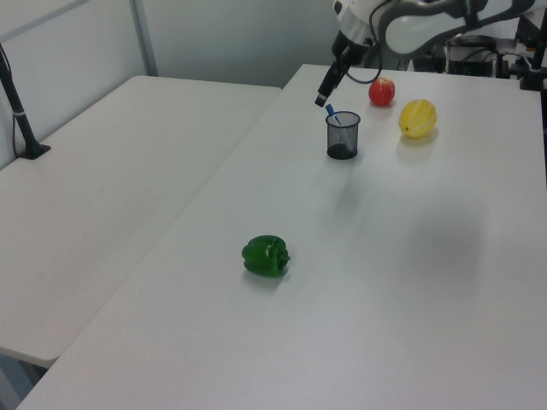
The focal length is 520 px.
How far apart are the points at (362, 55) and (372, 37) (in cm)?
5.3
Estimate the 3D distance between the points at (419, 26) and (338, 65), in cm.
23.7
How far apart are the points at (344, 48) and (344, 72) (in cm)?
6.3
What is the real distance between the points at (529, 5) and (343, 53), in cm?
36.2
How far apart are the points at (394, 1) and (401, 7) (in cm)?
8.9
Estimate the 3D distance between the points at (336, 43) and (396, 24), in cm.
20.1
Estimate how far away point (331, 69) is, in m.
1.08
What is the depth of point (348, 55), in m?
1.08
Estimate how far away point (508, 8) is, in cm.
84.3
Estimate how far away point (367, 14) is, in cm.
100.5
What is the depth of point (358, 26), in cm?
102.5
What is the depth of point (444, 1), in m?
0.88
